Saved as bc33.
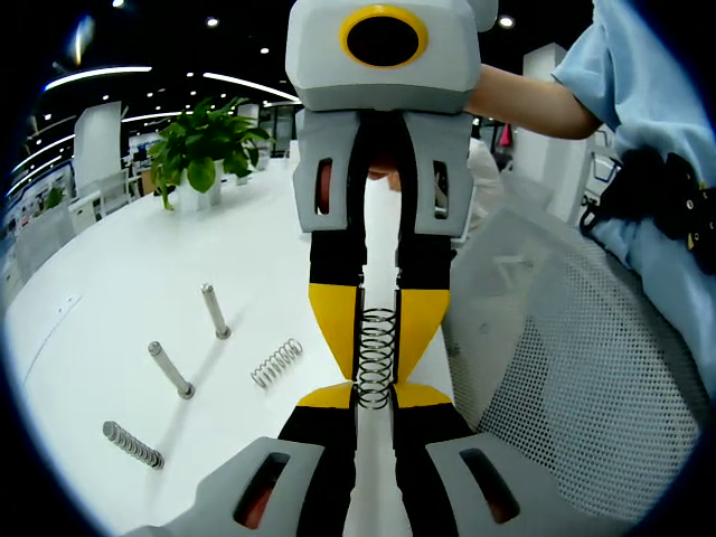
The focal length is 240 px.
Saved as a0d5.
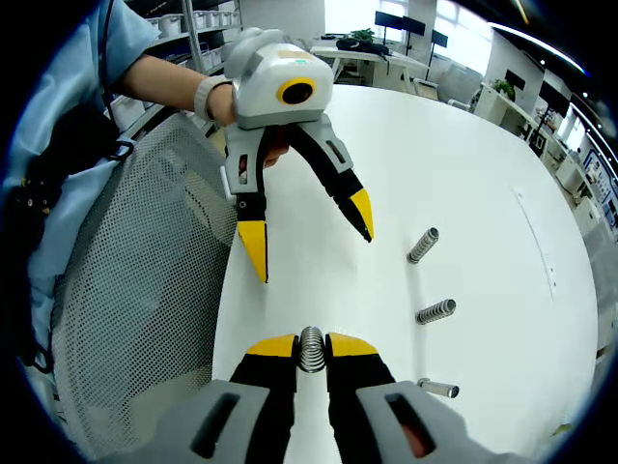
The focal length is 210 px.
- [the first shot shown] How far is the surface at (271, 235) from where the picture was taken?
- 41.2 centimeters
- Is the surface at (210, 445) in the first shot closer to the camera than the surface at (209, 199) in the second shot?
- Yes
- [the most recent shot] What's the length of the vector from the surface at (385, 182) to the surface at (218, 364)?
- 33.6 centimeters
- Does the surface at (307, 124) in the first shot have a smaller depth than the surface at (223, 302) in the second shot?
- Yes
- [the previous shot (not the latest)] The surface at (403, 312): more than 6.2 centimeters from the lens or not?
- Yes
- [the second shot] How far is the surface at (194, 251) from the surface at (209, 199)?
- 8.1 centimeters
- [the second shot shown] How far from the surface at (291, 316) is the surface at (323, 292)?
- 4.4 centimeters
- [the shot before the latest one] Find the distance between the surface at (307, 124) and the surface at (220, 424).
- 20.9 centimeters
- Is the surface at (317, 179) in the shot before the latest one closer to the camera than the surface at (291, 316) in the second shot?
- Yes
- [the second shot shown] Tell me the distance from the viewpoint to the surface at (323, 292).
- 21.5 centimeters
